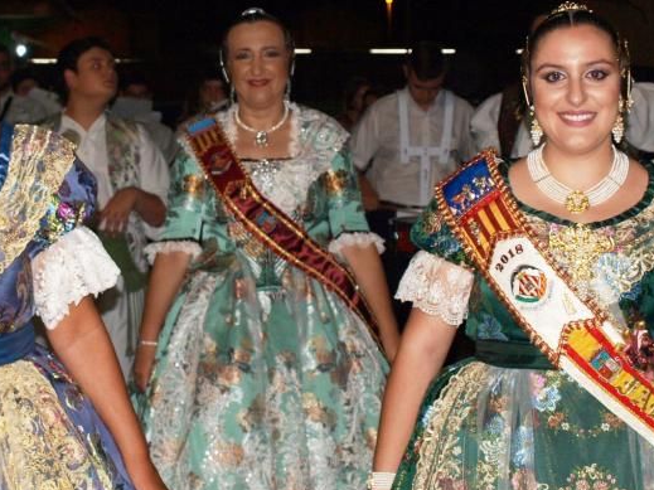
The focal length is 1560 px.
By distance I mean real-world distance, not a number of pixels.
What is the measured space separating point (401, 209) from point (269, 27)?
173 inches

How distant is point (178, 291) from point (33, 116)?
4.25 metres

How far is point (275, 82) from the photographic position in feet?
19.2

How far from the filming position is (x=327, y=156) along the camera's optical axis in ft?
19.0

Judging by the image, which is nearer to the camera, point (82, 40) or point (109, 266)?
point (109, 266)

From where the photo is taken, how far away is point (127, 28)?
1854 inches

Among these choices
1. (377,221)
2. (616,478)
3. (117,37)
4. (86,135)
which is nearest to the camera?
(616,478)

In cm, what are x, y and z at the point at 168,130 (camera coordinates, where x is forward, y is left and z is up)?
(1168, 119, 86)

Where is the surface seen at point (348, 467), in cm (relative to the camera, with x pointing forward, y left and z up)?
(553, -8, -79)

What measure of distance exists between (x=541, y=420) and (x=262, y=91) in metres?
2.63

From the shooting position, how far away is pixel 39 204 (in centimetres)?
357

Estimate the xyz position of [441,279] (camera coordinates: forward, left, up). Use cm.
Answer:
(368, -27, -8)

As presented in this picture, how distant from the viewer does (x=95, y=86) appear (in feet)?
24.5

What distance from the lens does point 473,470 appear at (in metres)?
3.51

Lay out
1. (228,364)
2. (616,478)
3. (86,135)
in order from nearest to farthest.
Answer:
(616,478)
(228,364)
(86,135)

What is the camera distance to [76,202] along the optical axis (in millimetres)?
3630

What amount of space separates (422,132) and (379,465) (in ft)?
21.8

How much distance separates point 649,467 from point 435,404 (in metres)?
0.50

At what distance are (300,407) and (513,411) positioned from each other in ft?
6.81

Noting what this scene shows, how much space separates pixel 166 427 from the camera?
18.1 feet

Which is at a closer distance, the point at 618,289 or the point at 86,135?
the point at 618,289

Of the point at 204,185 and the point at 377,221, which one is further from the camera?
the point at 377,221

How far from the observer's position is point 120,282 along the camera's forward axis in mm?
7432
